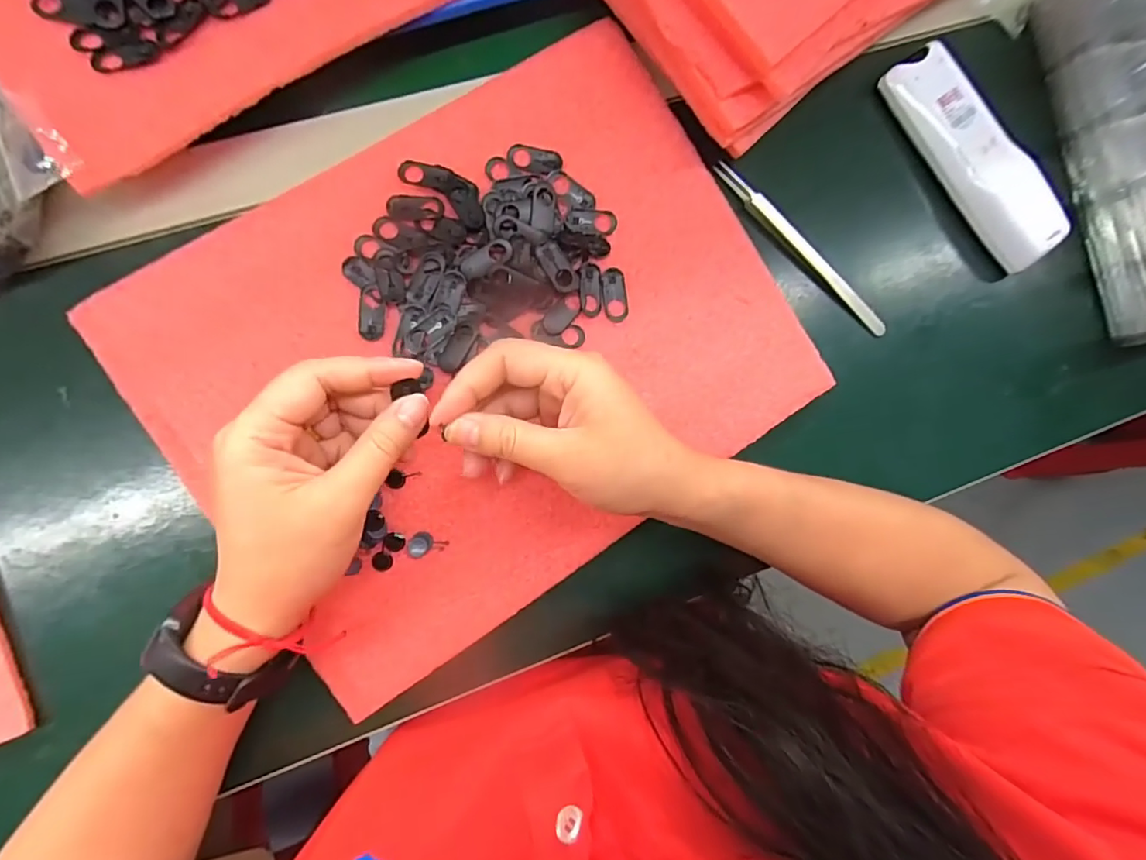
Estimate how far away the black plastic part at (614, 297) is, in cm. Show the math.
Edges: (610, 267), (618, 322)
True size across the line of sight ≈ 3.3 cm
Size in pixels = √((618 − 610)² + (322 − 267)²) = 56 px
Focal length ≈ 540 px
Depth = focal length × true size ÷ size in pixels = 540 × 3.3 ÷ 56 = 31.8 cm
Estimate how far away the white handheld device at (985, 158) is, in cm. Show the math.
Edges: (908, 59), (1047, 254)
True size across the line of sight ≈ 15.9 cm
Size in pixels = √((1047 − 908)² + (254 − 59)²) = 239 px
Depth = focal length × true size ÷ size in pixels = 540 × 15.9 ÷ 239 = 35.9 cm
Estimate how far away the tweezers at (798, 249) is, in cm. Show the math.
Edges: (715, 163), (885, 332)
True size across the line of sight ≈ 15.4 cm
Size in pixels = √((885 − 715)² + (332 − 163)²) = 240 px
Depth = focal length × true size ÷ size in pixels = 540 × 15.4 ÷ 240 = 34.6 cm
